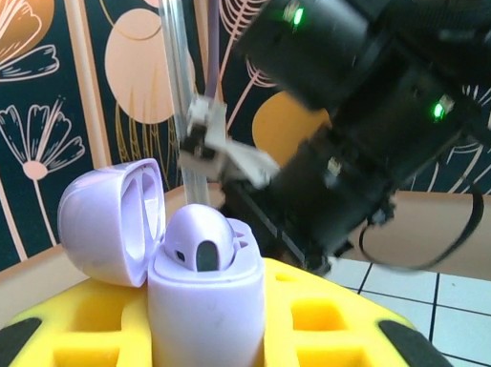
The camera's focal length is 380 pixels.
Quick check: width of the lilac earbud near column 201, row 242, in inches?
Somewhere near 0.5 in.
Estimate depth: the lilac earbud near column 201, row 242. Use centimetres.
Estimated at 6.4 cm.
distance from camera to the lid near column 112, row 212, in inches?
2.6 in or so.
